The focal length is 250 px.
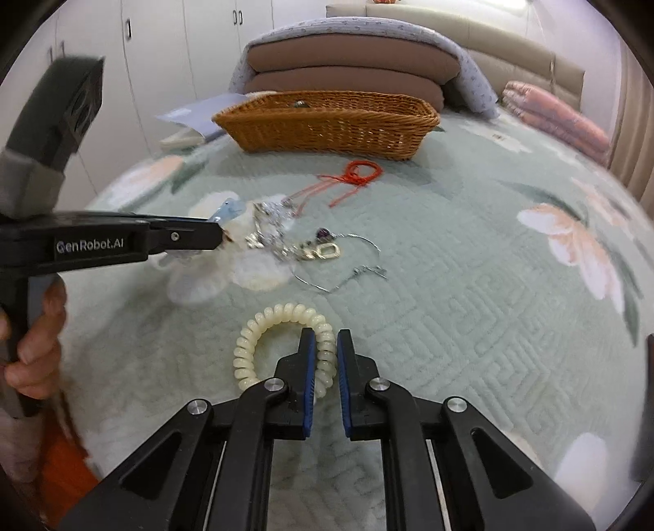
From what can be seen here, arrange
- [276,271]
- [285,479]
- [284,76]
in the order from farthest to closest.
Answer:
[284,76]
[276,271]
[285,479]

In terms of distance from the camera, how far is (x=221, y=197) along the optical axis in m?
0.23

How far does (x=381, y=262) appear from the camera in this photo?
163 millimetres

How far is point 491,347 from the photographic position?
11.7 centimetres

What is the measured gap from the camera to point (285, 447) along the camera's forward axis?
0.09 metres

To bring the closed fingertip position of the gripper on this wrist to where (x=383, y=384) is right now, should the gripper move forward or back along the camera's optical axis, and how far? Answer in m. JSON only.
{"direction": "back", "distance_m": 0.053}

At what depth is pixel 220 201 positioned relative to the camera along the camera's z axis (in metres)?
0.23

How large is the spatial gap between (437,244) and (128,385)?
23.1 centimetres

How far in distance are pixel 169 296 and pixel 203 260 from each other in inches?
1.52

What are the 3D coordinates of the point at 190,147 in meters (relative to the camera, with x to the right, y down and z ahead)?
(-0.248, -0.229, 0.371)

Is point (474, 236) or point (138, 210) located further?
point (138, 210)

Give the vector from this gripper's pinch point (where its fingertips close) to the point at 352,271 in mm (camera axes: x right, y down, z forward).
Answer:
(16, -37, 31)

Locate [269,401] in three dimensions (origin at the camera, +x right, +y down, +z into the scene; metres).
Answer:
(-0.018, 0.040, 0.070)

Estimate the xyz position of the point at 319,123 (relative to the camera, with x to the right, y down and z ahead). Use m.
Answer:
(-0.008, -0.165, 0.245)

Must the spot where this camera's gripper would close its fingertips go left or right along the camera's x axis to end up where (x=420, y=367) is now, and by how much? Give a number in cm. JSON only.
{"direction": "right", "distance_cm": 4.7}

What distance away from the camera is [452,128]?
0.41 m

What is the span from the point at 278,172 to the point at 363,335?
8.11 inches

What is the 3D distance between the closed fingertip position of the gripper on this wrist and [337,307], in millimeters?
22

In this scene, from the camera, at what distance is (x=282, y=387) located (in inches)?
2.95

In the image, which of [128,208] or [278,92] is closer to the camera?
[128,208]

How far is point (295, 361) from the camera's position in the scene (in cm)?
9.4

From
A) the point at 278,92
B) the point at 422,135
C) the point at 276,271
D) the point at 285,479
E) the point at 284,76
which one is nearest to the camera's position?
the point at 285,479

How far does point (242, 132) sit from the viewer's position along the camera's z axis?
274 mm

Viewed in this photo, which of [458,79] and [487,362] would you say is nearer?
[487,362]

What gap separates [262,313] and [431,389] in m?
0.10

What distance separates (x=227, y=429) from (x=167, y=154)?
50.2 centimetres

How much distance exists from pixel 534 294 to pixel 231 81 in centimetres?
95.8
